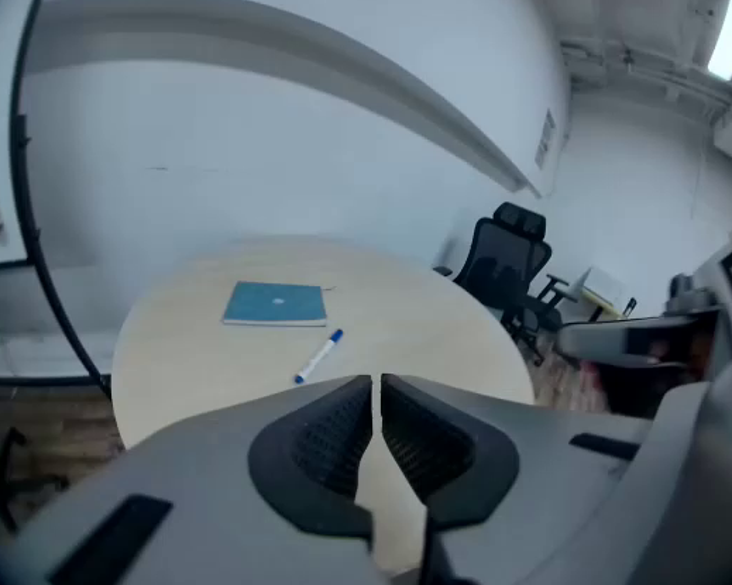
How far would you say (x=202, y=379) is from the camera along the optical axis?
0.997 ft

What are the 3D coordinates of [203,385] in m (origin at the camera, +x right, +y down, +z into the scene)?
(-0.268, 0.159, 0.297)

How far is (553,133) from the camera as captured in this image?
4.057 feet

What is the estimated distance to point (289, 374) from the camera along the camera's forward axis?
0.36 meters

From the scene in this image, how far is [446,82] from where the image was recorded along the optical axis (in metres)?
0.64

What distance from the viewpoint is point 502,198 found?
151.8 cm

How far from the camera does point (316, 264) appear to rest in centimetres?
77.0

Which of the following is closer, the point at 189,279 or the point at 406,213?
the point at 189,279

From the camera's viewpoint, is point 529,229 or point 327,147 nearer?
point 327,147

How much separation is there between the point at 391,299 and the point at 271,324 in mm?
355

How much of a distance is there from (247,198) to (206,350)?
1.966 feet

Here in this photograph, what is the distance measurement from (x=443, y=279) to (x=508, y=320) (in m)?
0.88

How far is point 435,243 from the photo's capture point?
1358 millimetres

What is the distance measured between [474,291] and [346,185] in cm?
111.0

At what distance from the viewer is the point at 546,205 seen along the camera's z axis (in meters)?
1.93

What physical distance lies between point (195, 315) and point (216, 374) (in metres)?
0.18

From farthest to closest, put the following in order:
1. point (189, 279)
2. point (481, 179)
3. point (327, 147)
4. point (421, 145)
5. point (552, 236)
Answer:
point (552, 236)
point (481, 179)
point (421, 145)
point (327, 147)
point (189, 279)

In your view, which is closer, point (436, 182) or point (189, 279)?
point (189, 279)

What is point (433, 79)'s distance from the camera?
60.9cm

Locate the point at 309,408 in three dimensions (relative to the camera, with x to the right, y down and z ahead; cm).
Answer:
(-2.1, 4.3, 7.4)

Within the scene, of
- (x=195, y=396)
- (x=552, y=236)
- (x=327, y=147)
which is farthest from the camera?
(x=552, y=236)

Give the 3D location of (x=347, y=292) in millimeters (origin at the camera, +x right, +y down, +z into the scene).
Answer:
(-55, 0, 641)

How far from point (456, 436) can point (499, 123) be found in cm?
153.6
